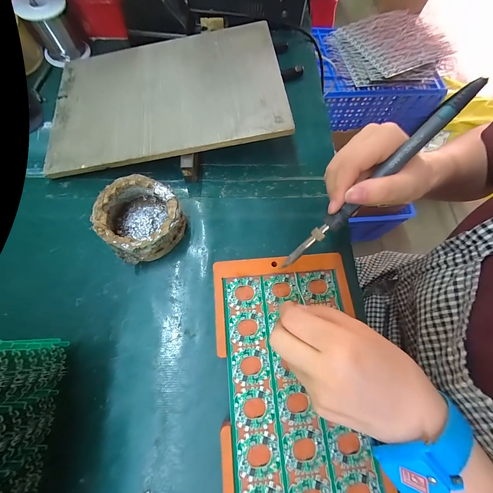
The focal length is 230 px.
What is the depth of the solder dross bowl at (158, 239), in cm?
25.8
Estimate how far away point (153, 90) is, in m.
0.300
